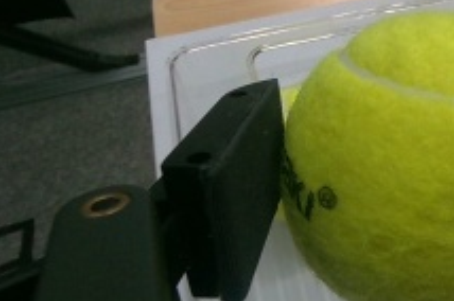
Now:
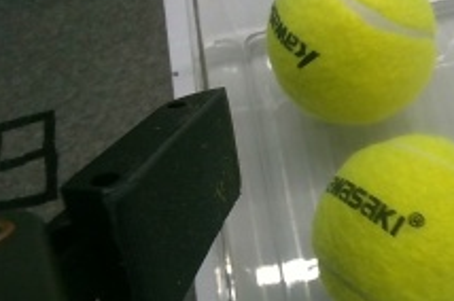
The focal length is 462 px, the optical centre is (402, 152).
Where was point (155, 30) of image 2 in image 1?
[139, 136]
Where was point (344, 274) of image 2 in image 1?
moved
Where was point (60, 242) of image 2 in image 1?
on the gripper
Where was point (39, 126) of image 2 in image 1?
[17, 235]
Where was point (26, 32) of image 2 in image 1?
[12, 145]
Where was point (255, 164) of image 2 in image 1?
hidden
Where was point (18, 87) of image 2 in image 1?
out of view
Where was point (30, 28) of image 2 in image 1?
[17, 140]
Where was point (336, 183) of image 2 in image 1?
moved
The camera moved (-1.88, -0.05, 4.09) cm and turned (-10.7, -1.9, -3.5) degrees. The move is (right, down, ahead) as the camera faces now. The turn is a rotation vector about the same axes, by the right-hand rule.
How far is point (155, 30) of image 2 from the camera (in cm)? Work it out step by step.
Match in image 1: (139, 136)
Lens distortion: small
With the camera's turn undone = (139, 136) rotated by (10.7, 1.9, 3.5) degrees = (156, 33)
Parallax in y = 33 − 30 = 3 px, too small to triangulate
Estimated depth ≈ 103.5 cm
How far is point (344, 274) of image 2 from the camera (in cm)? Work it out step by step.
Match in image 1: it moved, so can't triangulate
Estimated depth ≈ 13.4 cm
